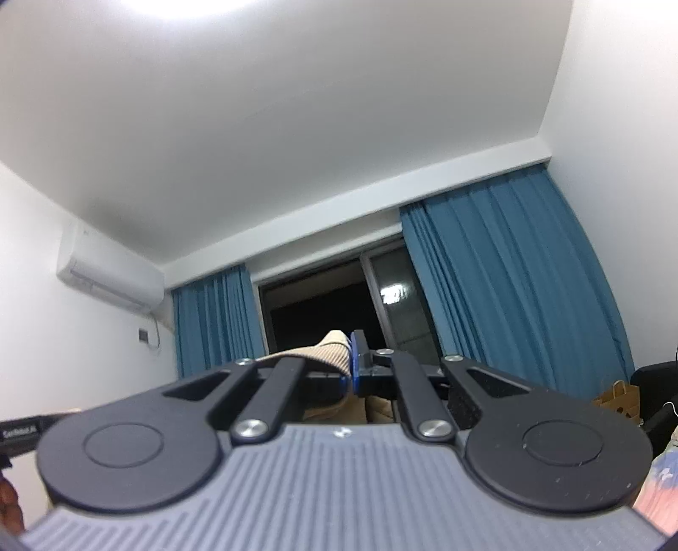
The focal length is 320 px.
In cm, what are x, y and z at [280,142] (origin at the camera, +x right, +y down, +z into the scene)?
(-34.5, -66.3, 160.3)

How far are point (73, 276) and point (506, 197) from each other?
2.905m

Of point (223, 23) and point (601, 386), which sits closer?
point (223, 23)

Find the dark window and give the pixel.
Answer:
(318, 309)

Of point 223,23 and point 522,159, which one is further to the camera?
point 522,159

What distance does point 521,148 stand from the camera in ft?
6.322

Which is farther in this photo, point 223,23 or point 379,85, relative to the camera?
point 379,85

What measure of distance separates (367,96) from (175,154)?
1062 mm

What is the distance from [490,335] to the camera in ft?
5.602

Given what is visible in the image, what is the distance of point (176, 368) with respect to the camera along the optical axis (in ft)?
6.910

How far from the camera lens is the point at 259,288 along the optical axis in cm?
239.6

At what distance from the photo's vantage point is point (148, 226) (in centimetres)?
185.4

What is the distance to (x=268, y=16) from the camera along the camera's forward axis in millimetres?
952

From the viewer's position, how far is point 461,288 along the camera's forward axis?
6.066 ft

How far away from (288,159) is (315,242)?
0.703 m

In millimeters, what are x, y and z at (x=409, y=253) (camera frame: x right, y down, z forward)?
(420, -72, 2008)

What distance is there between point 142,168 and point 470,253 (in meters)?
2.052

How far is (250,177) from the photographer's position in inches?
70.00
